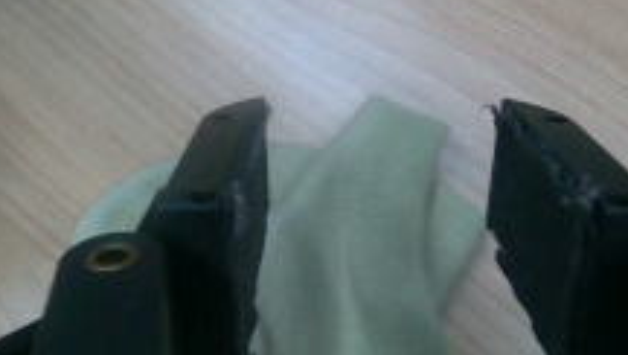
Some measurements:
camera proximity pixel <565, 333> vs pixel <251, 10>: pixel <565, 333>
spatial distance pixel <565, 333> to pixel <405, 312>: 3.1 inches
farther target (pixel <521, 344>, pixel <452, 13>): pixel <452, 13>
